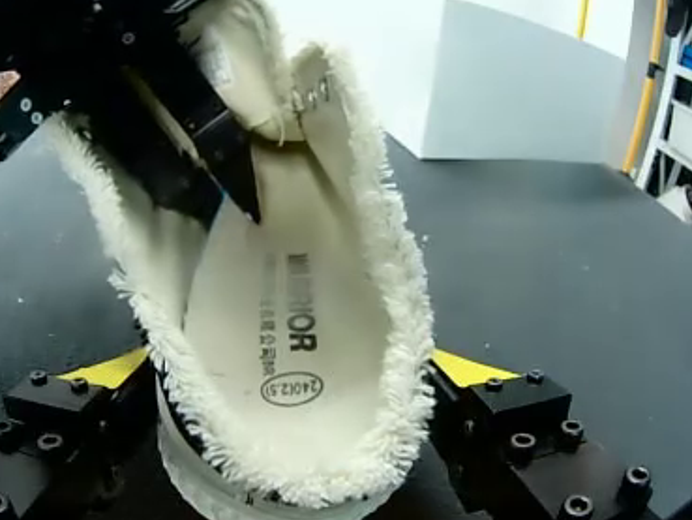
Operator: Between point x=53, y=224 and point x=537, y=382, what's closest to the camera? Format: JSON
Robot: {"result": "point x=537, y=382"}
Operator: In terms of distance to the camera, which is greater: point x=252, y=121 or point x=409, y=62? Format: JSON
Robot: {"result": "point x=409, y=62"}
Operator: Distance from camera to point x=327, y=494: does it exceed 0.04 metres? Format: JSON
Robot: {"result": true}
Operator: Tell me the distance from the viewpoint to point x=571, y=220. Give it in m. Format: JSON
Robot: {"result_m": 0.279}
